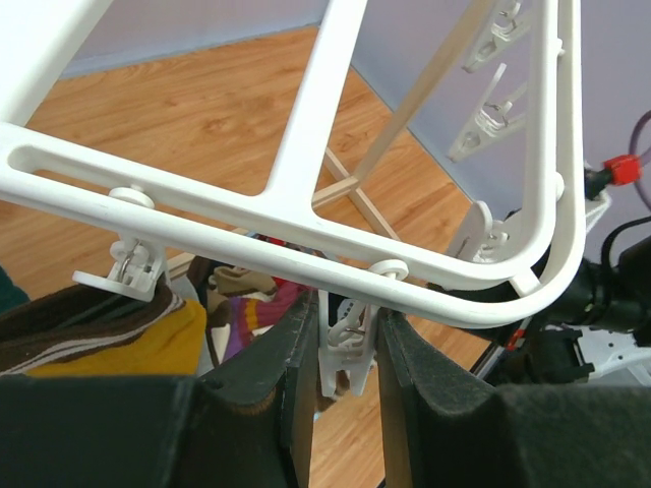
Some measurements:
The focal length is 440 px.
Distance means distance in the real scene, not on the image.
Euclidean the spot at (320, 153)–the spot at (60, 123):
62.0 centimetres.
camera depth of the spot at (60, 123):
61.5 centimetres.
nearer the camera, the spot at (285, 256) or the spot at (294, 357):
The spot at (294, 357).
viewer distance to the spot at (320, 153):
12.8 centimetres.
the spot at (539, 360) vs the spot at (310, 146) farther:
The spot at (539, 360).
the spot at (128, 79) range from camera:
69.3 centimetres.
